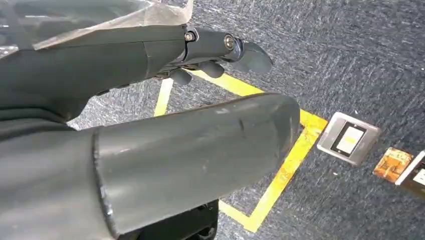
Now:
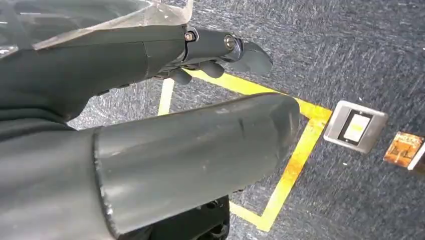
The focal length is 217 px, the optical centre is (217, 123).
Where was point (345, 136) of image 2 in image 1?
[338, 147]
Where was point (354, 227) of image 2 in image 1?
[338, 235]
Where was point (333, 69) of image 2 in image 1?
[332, 80]
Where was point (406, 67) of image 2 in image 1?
[404, 85]
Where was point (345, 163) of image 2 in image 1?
[335, 173]
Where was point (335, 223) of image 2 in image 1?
[320, 230]
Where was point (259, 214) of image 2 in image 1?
[248, 215]
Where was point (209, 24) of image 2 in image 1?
[214, 23]
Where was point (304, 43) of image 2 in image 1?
[307, 52]
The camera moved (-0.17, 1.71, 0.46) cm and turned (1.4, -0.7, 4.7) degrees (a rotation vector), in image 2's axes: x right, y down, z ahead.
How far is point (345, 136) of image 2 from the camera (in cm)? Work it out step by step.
In image 1: (338, 147)
Lens distortion: small
Corrected for the turn = (338, 147) rotated by (-1.4, 0.7, -4.7) degrees = (344, 142)
Disparity in y = 142 - 136 = 6 px, too small to triangulate
Depth by eye ≈ 58.6 cm
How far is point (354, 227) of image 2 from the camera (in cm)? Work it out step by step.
In image 1: (338, 235)
Lens distortion: small
Corrected for the turn = (338, 235) rotated by (-1.4, 0.7, -4.7) degrees = (352, 232)
Disparity in y = 232 - 227 = 5 px, too small to triangulate
Depth by eye ≈ 65.5 cm
